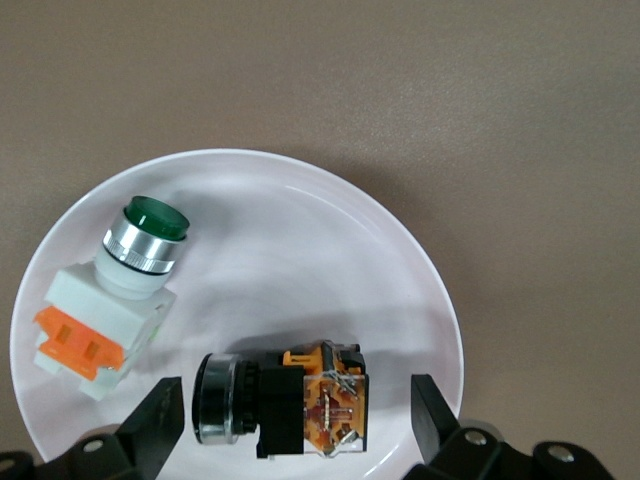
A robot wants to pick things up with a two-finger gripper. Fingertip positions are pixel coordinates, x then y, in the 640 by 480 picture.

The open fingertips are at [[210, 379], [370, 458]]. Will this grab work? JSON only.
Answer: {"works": false, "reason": "finger_hits_object"}

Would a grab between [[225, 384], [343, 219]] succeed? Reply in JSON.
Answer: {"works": false, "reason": "finger_hits_object"}

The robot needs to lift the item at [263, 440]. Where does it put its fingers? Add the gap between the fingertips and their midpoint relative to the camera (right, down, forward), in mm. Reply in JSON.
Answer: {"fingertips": [[222, 299], [275, 471]], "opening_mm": 85, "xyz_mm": [-32, 65, 169]}

